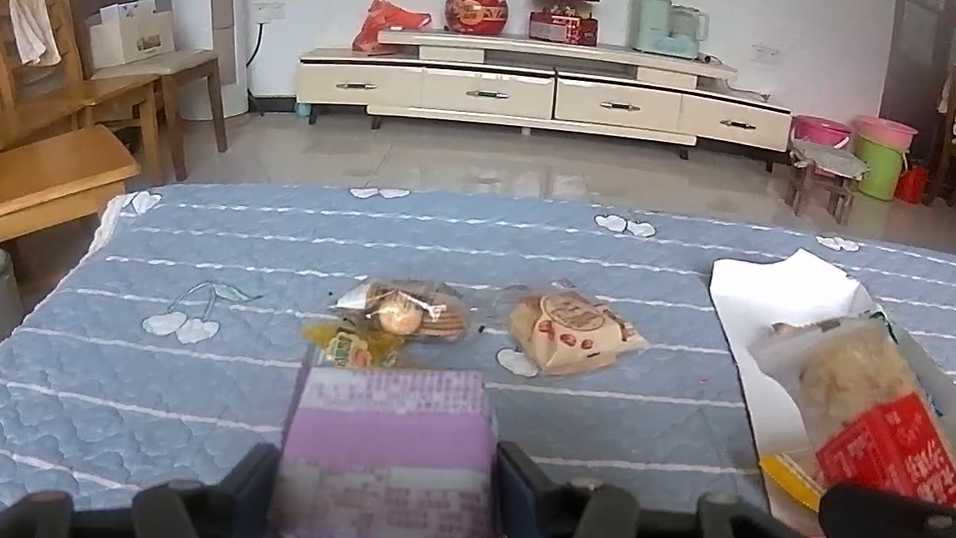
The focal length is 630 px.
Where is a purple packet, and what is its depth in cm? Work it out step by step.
Location: (383, 460)
Edges: (282, 454), (491, 485)
Size in the image = sqrt((491 - 282)^2 + (485 - 454)^2) = 211 px
True size ≈ 4.4 cm
Distance from the camera = focal length * true size / size in the image = 630 * 4.4 / 211 = 13.1 cm
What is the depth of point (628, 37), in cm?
242.6
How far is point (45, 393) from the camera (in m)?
0.39
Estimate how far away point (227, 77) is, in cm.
270.8
